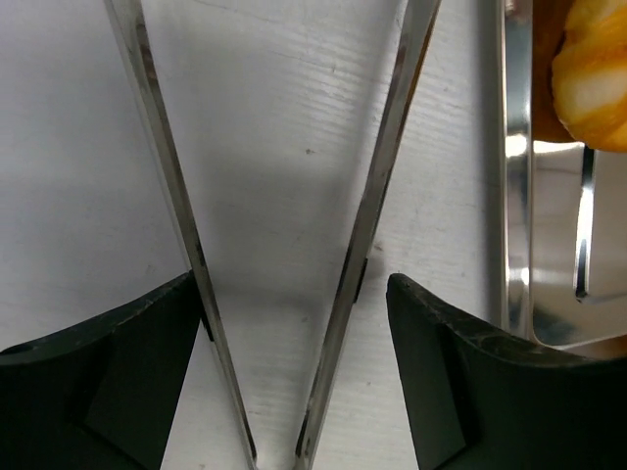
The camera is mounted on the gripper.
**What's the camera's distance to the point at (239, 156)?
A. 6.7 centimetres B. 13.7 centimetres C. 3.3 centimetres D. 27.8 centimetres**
B

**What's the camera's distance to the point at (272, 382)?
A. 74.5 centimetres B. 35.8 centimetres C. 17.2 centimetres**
C

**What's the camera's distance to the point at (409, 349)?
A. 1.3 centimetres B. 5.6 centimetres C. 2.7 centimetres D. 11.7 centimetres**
D

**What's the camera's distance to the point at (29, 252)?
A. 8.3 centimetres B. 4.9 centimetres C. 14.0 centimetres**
C

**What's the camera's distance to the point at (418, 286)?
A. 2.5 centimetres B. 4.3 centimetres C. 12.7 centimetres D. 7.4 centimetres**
C

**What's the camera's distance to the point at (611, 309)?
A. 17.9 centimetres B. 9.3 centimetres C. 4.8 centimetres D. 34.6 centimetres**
A

